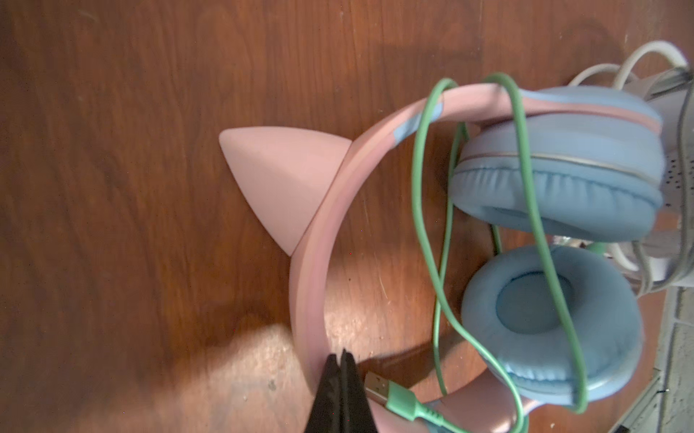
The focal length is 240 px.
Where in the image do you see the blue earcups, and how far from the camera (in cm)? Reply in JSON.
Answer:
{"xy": [556, 188], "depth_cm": 9.8}

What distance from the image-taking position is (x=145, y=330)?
0.09 meters

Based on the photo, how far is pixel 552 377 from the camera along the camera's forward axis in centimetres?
11.5

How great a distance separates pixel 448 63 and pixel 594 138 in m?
0.09

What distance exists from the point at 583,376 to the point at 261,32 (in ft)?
0.64

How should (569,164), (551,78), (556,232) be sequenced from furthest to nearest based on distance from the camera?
(551,78)
(556,232)
(569,164)

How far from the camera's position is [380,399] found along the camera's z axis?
0.13m

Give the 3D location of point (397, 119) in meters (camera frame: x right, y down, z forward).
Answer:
(0.022, -0.039, 0.096)

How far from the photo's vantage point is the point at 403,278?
0.479ft

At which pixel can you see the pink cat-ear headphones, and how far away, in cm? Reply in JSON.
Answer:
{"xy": [320, 262], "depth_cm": 9.1}

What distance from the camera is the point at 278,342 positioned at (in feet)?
0.38

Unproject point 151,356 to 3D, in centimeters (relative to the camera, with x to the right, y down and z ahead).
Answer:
(-7.2, 4.7, 9.3)

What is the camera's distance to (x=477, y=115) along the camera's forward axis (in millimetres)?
111

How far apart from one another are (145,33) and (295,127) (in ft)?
0.19

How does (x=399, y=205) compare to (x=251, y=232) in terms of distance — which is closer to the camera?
(x=251, y=232)

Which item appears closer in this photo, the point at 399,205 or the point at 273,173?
the point at 273,173

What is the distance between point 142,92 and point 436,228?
0.502 feet

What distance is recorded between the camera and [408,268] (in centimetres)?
14.7

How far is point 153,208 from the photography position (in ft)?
0.29
